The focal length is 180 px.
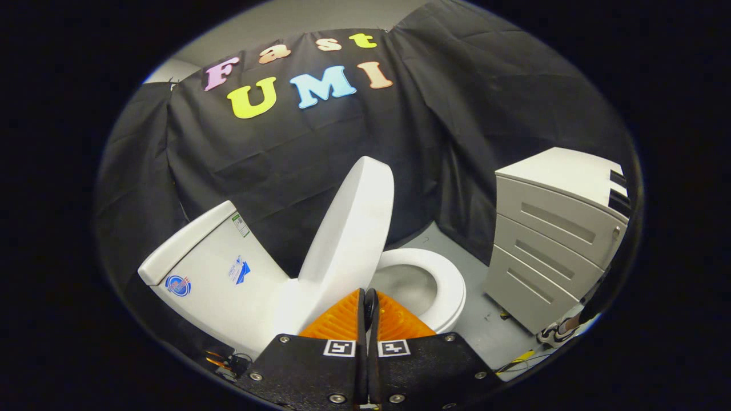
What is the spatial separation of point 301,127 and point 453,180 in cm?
102.7

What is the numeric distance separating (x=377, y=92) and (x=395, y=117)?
22.8cm

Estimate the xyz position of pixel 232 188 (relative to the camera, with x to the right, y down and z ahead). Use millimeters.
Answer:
(-804, -128, 837)

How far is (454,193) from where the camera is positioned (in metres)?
1.19

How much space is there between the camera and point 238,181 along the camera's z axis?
0.84 m

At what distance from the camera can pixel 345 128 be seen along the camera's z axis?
0.96 meters

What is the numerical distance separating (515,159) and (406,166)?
69.9 cm

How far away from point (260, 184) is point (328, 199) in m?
0.42

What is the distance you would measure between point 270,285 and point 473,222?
46.12 inches

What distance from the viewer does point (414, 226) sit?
1.38 metres

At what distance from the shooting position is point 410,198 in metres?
1.27

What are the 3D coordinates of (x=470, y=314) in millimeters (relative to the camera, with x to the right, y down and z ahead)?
(442, 542, 589)

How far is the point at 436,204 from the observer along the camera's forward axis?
1333 mm

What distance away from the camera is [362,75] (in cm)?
85.7

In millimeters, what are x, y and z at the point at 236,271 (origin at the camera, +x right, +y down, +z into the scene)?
(-311, 168, 314)

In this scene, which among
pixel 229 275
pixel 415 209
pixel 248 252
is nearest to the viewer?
pixel 229 275

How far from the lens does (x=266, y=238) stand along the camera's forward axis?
1.01 meters

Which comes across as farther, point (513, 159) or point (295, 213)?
point (295, 213)

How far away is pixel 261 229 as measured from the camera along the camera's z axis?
98.6cm

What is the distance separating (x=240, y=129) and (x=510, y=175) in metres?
1.22

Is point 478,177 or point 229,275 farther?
point 478,177

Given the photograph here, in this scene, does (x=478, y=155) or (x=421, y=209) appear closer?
(x=478, y=155)

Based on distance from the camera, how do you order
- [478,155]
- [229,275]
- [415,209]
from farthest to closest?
[415,209] > [478,155] > [229,275]
